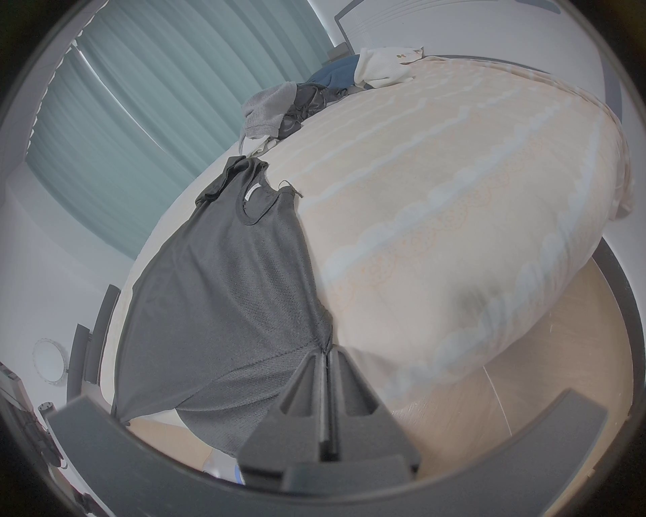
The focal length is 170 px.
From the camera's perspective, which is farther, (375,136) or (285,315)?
(375,136)

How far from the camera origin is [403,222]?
0.347 feet

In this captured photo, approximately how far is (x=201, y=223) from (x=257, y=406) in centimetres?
32.5

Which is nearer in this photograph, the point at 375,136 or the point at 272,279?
the point at 272,279

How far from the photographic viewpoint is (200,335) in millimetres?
138

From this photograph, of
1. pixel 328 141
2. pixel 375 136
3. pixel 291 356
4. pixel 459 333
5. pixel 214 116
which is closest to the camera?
pixel 459 333

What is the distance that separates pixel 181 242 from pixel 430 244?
0.405 metres

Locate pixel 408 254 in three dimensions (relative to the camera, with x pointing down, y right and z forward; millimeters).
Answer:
(-2, 49, 94)

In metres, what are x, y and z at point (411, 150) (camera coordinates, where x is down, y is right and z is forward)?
(-0.103, 0.086, 0.140)

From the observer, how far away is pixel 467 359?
0.206ft

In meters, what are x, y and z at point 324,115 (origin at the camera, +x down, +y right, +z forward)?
(-0.335, 0.005, 0.340)

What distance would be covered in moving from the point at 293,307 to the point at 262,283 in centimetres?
3.8

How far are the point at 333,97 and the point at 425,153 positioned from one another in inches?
17.38

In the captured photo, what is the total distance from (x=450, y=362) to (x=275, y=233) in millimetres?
159

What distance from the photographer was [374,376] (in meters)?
0.076

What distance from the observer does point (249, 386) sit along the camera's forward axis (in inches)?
3.70

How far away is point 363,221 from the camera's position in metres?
0.121

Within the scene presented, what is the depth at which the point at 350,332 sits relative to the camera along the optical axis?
0.089 meters

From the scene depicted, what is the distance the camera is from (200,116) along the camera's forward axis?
992 mm

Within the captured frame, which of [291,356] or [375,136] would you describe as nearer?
[291,356]

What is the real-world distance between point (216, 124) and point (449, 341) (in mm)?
1815

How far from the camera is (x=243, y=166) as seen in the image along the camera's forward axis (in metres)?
0.328

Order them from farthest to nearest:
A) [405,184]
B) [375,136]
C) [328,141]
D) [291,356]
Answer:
1. [328,141]
2. [375,136]
3. [405,184]
4. [291,356]
